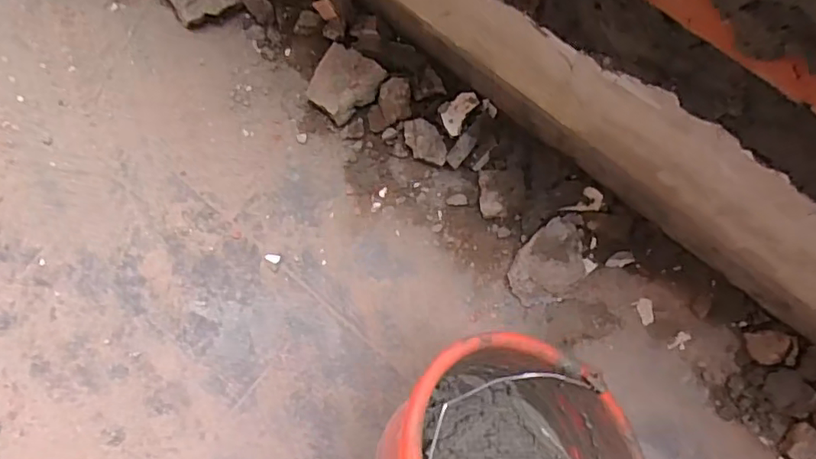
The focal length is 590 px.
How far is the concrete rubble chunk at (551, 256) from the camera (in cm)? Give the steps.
Edges: (514, 295), (582, 232)
Actual span ≈ 10.5 cm
Apparent span = sqrt((582 - 514)^2 + (295 - 232)^2) = 93 px
Distance from the camera = focal length * actual span / apparent span = 590 * 10.5 / 93 = 66.6 cm
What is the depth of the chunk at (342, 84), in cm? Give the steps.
Edges: (374, 60), (335, 124)
Actual span ≈ 9.1 cm
Apparent span = sqrt((374 - 335)^2 + (124 - 60)^2) = 75 px
Distance from the camera = focal length * actual span / apparent span = 590 * 9.1 / 75 = 71.6 cm
